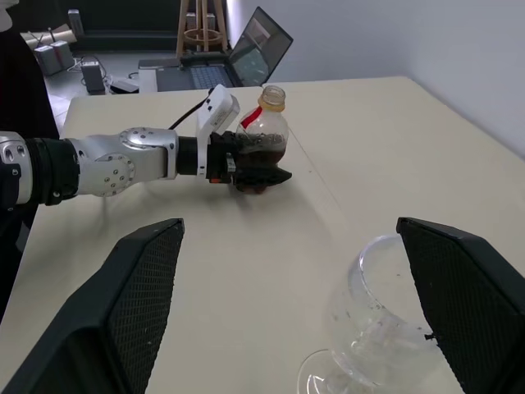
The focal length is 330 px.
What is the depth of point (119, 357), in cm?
6.0
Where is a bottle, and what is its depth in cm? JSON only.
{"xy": [261, 135], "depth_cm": 40.2}
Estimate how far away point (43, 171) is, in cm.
30.1
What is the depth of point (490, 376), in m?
0.064
